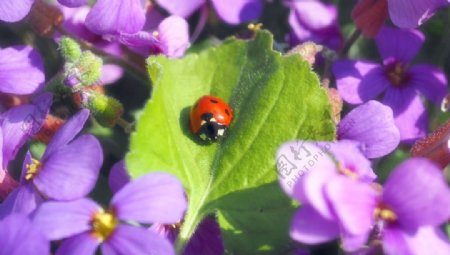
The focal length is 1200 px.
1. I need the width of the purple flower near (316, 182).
12 millimeters
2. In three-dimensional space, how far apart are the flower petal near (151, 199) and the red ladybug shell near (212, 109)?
20 millimeters
